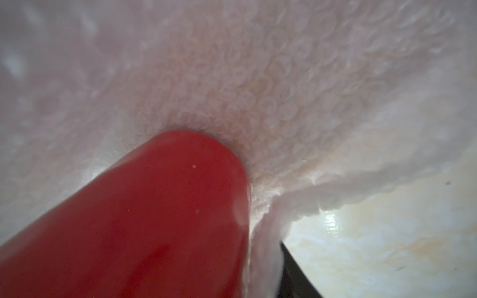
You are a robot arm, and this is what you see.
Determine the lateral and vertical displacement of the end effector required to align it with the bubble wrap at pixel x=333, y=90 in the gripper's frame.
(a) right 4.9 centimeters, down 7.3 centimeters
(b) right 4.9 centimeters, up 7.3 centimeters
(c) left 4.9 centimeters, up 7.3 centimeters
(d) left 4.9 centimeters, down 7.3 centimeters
b
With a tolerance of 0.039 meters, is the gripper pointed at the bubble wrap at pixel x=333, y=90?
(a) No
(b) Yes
a
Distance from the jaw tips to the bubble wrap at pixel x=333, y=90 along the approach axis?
2.3 centimeters.
